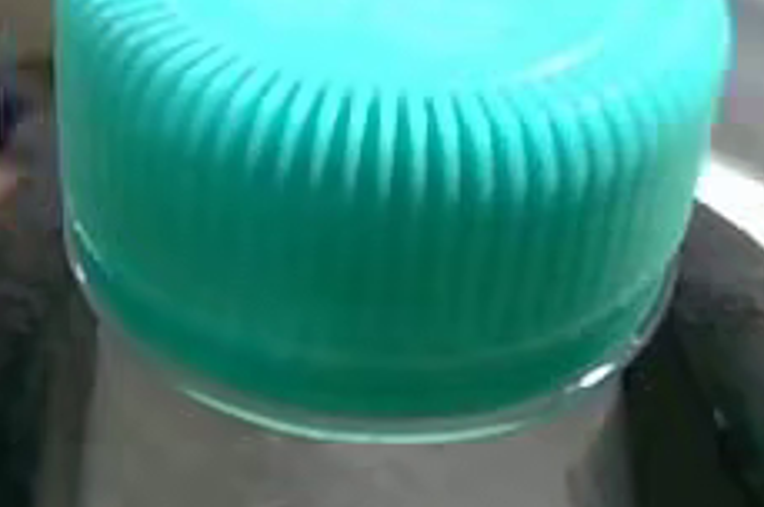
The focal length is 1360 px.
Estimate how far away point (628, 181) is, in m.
0.06
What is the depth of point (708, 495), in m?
0.07
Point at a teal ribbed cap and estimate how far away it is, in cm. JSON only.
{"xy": [398, 68], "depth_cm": 6.1}
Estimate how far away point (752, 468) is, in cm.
6.5
